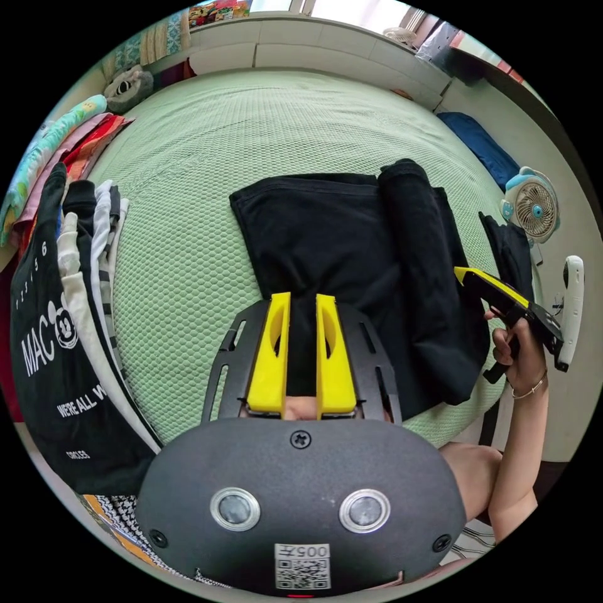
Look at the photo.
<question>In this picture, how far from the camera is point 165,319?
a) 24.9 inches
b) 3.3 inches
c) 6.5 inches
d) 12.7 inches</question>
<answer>c) 6.5 inches</answer>
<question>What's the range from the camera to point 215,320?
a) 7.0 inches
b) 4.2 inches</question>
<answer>a) 7.0 inches</answer>
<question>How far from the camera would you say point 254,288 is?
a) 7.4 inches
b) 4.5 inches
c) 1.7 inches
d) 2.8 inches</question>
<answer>a) 7.4 inches</answer>
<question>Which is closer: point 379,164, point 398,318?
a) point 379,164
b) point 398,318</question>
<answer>b) point 398,318</answer>
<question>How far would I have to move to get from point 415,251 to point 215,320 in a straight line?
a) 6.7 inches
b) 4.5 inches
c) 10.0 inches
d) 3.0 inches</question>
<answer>c) 10.0 inches</answer>
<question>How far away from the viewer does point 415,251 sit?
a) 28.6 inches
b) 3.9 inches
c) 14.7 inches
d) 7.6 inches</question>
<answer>d) 7.6 inches</answer>
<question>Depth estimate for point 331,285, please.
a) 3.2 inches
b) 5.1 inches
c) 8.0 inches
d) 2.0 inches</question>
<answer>c) 8.0 inches</answer>
